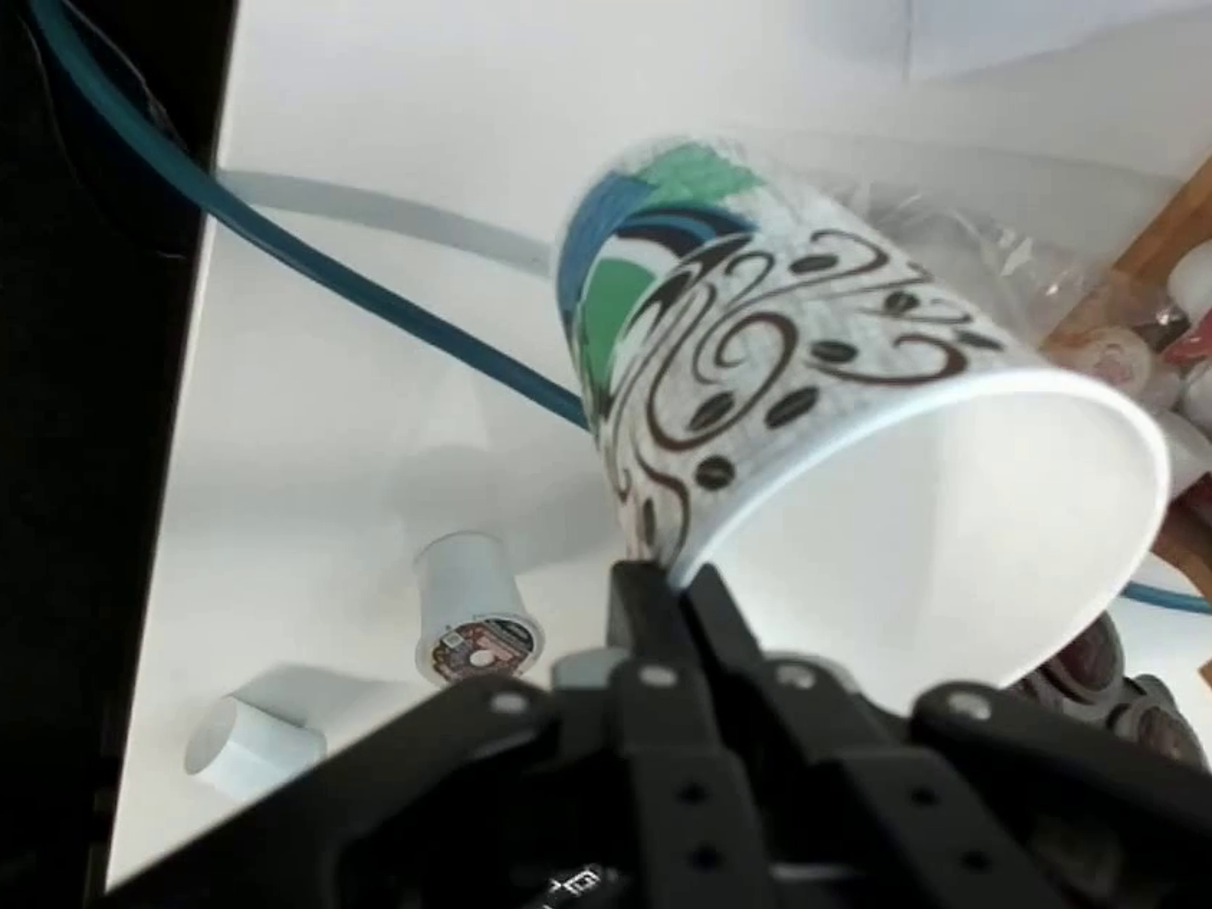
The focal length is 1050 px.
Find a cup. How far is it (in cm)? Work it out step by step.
Position in the image: (906, 479)
Edge pixels: (555, 260), (1089, 619)
Apparent size = sqrt((1089 - 555)**2 + (619 - 260)**2) = 643 px
True size ~ 12.5 cm
Depth = focal length * true size / apparent size = 1050 * 12.5 / 643 = 20.4 cm
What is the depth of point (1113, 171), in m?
0.349
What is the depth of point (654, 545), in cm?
16.5
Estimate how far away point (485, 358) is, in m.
0.328
